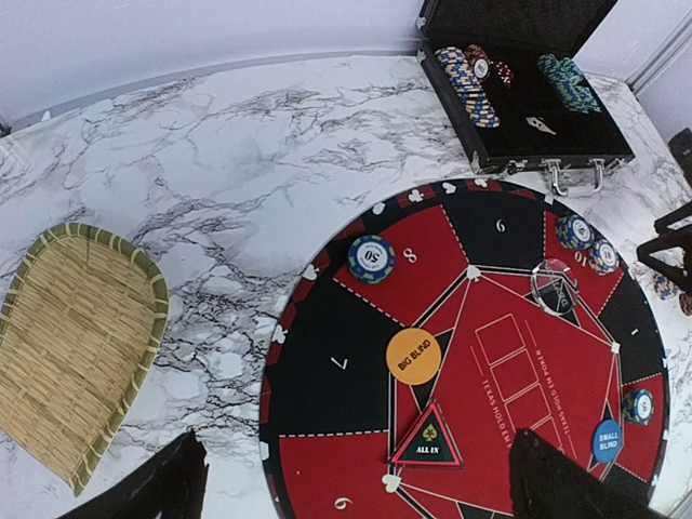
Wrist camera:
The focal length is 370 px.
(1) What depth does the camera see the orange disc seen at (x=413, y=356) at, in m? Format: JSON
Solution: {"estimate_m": 0.302}
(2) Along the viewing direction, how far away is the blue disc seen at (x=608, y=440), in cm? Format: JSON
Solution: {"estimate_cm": 29.4}
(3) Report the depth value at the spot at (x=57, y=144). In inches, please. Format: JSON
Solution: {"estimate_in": 12.5}
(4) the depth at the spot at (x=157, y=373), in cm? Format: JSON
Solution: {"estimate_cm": 26.6}
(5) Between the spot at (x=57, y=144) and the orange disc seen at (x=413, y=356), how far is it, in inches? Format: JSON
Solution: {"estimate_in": 18.0}
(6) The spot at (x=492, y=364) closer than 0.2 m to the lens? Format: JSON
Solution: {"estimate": false}
